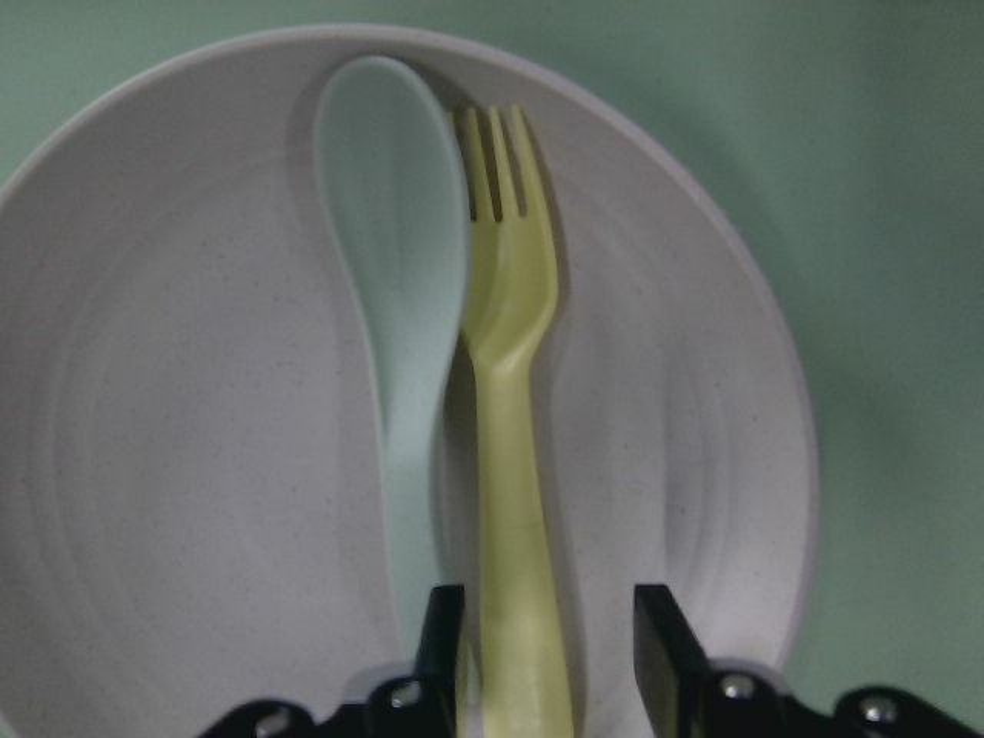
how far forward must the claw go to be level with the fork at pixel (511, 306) Approximately 0.01 metres
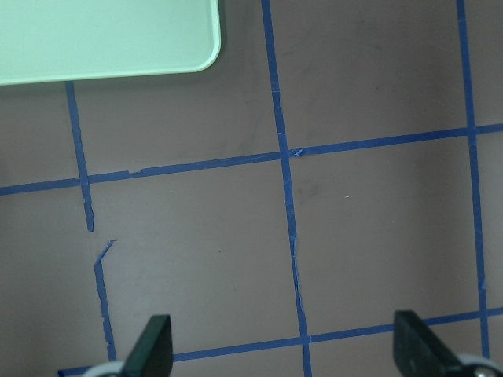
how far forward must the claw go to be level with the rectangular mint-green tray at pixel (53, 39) Approximately 0.28 metres
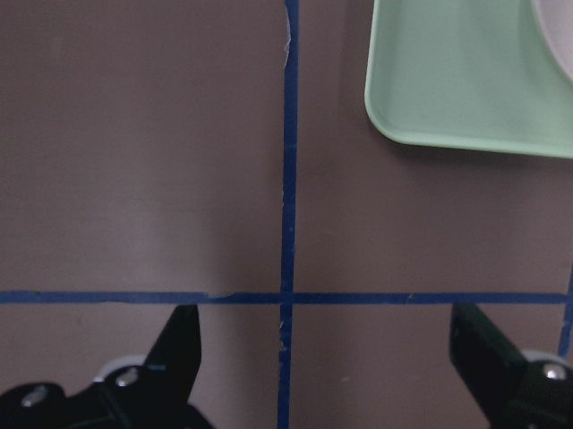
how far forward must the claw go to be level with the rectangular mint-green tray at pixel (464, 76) Approximately 0.17 metres
